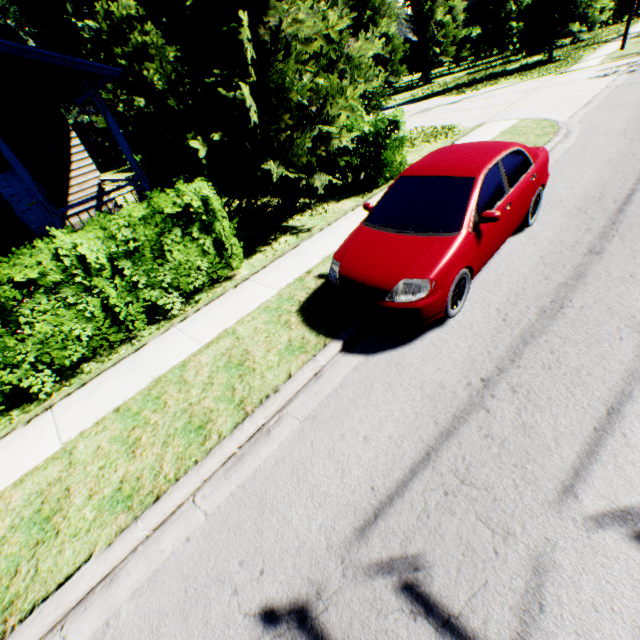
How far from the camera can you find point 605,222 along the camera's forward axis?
555 cm

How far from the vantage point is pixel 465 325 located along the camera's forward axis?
444cm

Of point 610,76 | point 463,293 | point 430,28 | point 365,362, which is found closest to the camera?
point 365,362

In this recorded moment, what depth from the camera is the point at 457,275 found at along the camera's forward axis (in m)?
4.23

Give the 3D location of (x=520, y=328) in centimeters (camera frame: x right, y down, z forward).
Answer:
(260, 11, 415)

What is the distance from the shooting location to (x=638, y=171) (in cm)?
672

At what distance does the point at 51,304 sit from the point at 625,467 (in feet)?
24.6

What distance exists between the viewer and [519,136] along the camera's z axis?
10305 millimetres

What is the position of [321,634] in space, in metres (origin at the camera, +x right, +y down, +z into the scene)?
(0.01, 2.30, 2.34)

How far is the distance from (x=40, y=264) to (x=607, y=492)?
7.67 m

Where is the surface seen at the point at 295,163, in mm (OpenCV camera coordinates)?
(-565, -3607, 7375)

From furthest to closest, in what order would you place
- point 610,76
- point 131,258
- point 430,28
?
point 430,28 → point 610,76 → point 131,258

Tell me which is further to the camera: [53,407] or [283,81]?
[283,81]

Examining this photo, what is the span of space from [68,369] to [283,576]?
5712 millimetres

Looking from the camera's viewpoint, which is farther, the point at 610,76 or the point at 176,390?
the point at 610,76

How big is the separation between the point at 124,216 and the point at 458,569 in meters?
6.46

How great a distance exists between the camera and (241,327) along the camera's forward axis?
18.2 ft

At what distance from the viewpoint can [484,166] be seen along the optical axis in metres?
4.62

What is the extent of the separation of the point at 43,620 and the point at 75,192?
14095 millimetres

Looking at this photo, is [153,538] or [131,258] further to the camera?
[131,258]

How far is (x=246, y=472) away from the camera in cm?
351

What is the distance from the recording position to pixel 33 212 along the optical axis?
1176 cm

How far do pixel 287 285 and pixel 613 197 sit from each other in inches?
256
